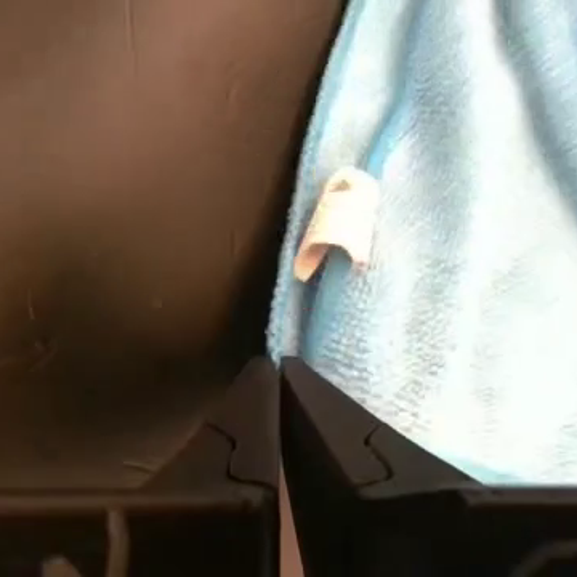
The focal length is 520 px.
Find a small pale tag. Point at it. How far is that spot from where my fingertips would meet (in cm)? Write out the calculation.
Where the fingertips would meet: at (278, 384), depth ~ 11.0 cm
Small pale tag: at (338, 225), depth ~ 11.9 cm
Ahead = object depth - fingertip depth = 11.9 - 11.0 = 0.9 cm
Right of the fingertips ~ 1.5 cm
Down from the fingertips ~ -3.5 cm
Distance = sqrt(ahead**2 + right**2 + down**2) = sqrt(0.9**2 + 1.5**2 + (-3.5)**2) = 3.9 cm
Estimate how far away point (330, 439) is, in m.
0.070
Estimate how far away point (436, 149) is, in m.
0.133
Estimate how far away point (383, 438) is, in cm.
6.9
